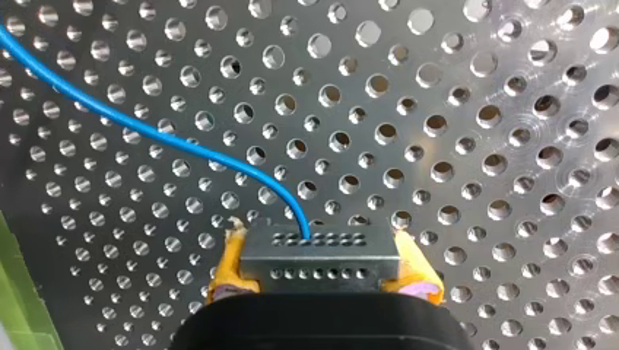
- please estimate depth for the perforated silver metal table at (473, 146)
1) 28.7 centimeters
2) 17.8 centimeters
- 2)
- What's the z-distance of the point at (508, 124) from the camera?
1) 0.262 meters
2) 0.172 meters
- 2)
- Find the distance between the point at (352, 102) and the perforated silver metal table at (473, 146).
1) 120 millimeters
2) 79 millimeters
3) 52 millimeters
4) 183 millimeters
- 3)
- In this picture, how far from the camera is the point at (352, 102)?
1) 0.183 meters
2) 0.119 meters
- 1)
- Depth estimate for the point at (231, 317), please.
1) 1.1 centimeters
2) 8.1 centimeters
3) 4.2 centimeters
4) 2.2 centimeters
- 2)
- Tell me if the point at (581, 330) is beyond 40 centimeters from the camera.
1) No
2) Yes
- 1)
